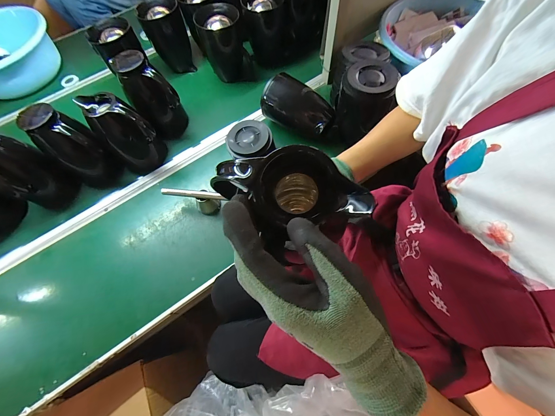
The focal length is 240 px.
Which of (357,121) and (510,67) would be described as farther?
(357,121)

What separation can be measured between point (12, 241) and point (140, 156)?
401 millimetres

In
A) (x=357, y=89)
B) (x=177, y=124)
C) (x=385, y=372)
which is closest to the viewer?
(x=385, y=372)

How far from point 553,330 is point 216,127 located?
82.4 cm

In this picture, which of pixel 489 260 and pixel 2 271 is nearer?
pixel 489 260

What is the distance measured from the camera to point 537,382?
0.204m

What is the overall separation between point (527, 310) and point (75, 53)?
5.054 ft

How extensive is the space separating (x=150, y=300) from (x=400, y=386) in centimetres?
57.0

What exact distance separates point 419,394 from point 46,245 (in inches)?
33.52

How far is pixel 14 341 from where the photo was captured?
22.10 inches

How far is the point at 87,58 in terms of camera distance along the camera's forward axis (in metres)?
1.060

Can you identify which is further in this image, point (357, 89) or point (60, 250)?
point (60, 250)

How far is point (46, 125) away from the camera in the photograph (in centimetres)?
55.1

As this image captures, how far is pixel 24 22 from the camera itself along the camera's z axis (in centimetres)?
89.1

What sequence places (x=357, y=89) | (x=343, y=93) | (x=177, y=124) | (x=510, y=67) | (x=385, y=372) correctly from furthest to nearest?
(x=177, y=124), (x=343, y=93), (x=357, y=89), (x=510, y=67), (x=385, y=372)

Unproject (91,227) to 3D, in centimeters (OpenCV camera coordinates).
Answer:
(-50.1, 5.2, 65.3)

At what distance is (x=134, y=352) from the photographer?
72.1 cm

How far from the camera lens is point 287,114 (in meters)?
0.692

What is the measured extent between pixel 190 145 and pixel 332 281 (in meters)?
0.720

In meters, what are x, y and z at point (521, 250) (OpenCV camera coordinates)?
(0.191, 0.034, 0.190)

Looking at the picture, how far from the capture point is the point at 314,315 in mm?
159

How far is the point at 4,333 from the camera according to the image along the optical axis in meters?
0.574

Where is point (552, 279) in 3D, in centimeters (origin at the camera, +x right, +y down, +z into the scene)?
(19.6, 5.1, 17.4)
